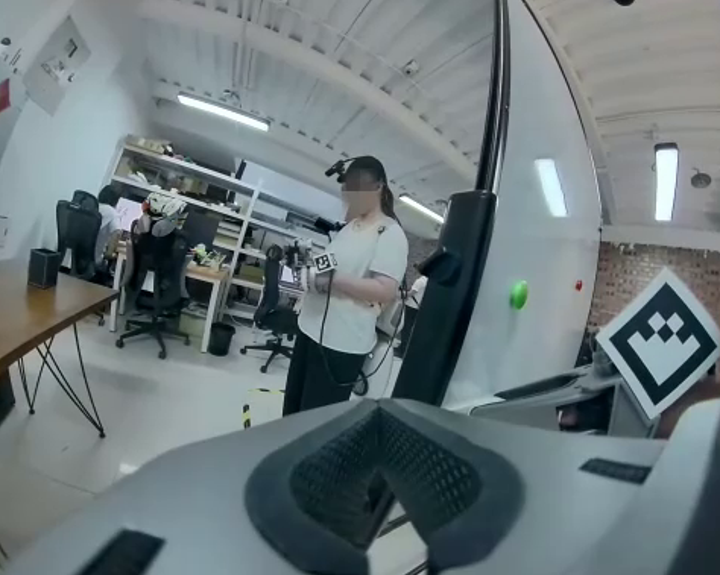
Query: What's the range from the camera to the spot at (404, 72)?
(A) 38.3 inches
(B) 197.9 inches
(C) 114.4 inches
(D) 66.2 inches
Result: D
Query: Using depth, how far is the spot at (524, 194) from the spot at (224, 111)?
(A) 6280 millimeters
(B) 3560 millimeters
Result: B
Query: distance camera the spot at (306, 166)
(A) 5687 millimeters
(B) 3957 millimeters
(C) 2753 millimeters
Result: B
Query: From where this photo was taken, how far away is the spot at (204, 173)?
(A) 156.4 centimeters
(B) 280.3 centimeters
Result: B
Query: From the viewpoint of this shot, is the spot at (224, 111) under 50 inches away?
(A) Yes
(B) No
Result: B
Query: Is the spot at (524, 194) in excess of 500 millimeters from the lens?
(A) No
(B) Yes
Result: A
